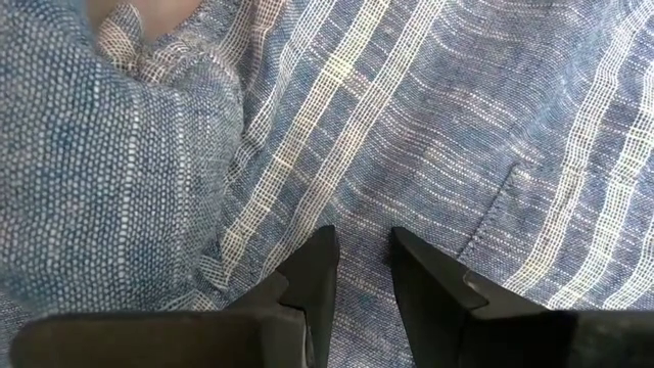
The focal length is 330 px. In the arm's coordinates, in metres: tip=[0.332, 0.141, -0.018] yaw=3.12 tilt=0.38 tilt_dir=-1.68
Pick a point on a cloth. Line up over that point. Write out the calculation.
Cloth: pixel (365, 256)
Going straight down, the gripper lands at: (360, 245)
Gap right in the image: about 0.001 m
Gap up in the image: about -0.003 m
Image right, in the arm's axes = (cos(yaw), sin(yaw)) = (cos(3.12), sin(3.12)) = (-1.000, 0.022)
Image up, in the arm's axes = (-sin(yaw), cos(yaw)) = (-0.022, -1.000)
Move = gap right * image right + gap up * image up = 0.001 * (-1.000, 0.022) + (-0.003) * (-0.022, -1.000) = (-0.001, 0.003) m
Target = tip + move = (0.332, 0.141) + (-0.001, 0.003) = (0.331, 0.144) m
Distance to move = sqrt((-0.001)^2 + 0.003^2) = 0.003 m
Lined up already (within 0.02 m)? 0.003 < 0.02, so yes
